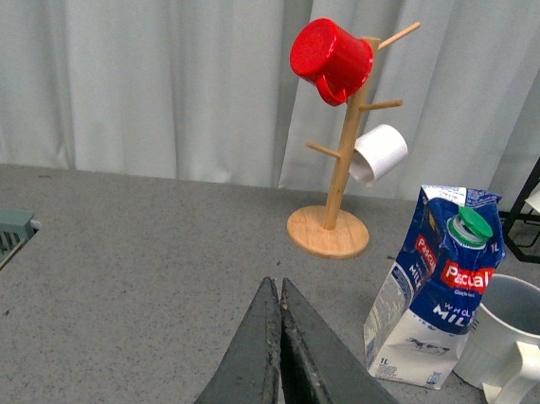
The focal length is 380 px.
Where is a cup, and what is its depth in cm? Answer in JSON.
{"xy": [334, 60], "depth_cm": 40.2}
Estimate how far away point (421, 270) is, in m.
0.347
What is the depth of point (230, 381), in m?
0.064
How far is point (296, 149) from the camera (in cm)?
67.0
